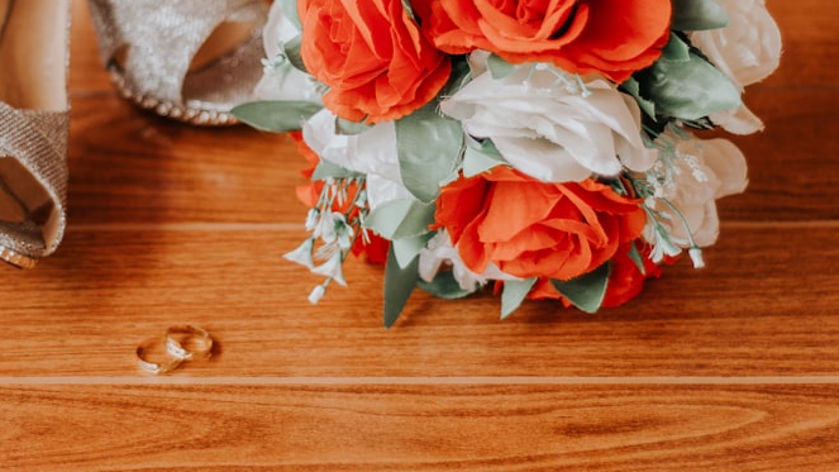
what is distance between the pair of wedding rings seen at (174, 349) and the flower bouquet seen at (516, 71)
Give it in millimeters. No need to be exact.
243

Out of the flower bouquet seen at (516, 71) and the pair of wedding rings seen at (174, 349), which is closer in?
flower bouquet

